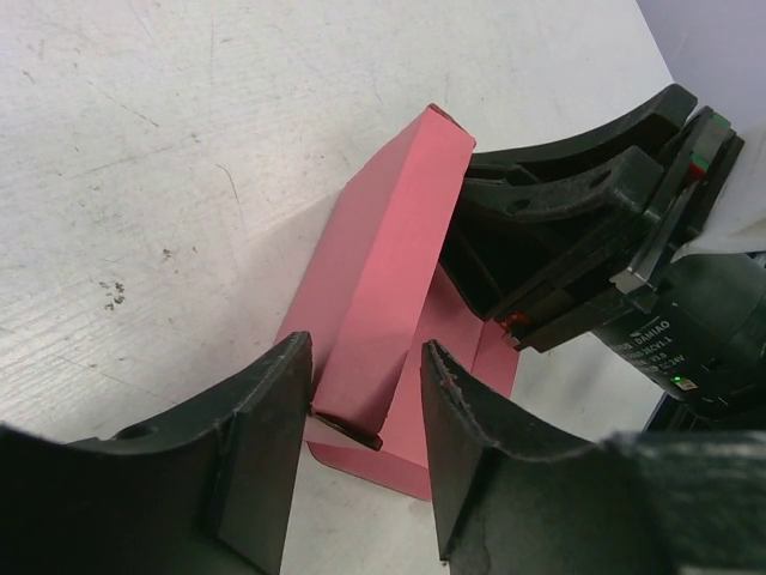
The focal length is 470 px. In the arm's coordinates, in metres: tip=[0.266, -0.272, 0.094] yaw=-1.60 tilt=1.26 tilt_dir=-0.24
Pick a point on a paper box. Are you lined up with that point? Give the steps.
Paper box: at (376, 296)
Going straight down, the gripper lands at: (364, 347)
Offset right in the picture ≈ 0.003 m
Offset up in the picture ≈ 0.017 m
Picture right, in the arm's axes = (cos(yaw), sin(yaw)) = (cos(-1.60), sin(-1.60)) = (-0.029, -1.000)
Picture up, in the arm's axes = (-sin(yaw), cos(yaw)) = (1.000, -0.029)
Move = offset right × picture right + offset up × picture up = 0.003 × (-0.029, -1.000) + 0.017 × (1.000, -0.029) = (0.017, -0.003) m
New position = tip + move = (0.266, -0.272) + (0.017, -0.003) = (0.283, -0.275) m
Distance to move = √(0.017² + (-0.003)²) = 0.017 m
Lined up (within 0.02 m)? 0.017 < 0.02, so yes
